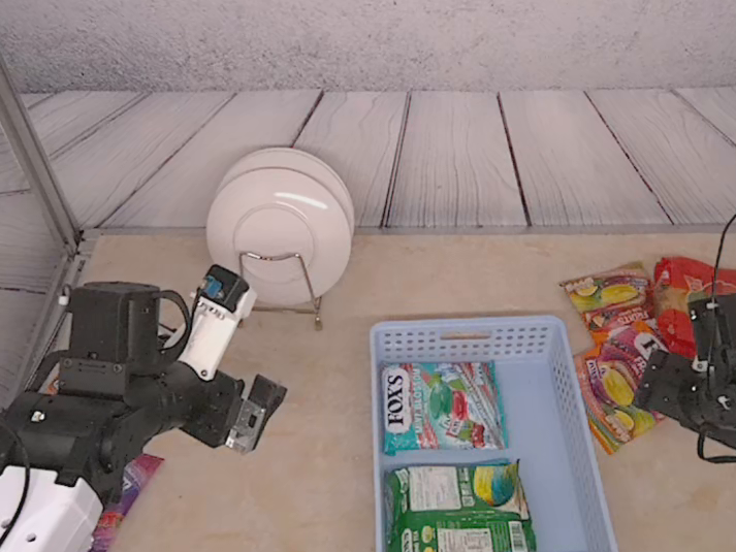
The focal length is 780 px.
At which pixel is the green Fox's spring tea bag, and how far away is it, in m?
(464, 515), 0.878 m
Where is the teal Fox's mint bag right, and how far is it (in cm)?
(443, 403), 100.3 cm
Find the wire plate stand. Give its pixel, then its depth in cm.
(316, 307), 110.6 cm
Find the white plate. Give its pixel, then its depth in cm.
(282, 218), 102.9 cm
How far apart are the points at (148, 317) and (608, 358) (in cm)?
66.0
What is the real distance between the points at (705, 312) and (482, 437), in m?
0.35
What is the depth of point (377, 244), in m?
1.23
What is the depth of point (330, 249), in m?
1.06
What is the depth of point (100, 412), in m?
0.52
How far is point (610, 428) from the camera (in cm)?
99.7
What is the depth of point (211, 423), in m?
0.67
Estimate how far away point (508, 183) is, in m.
1.20
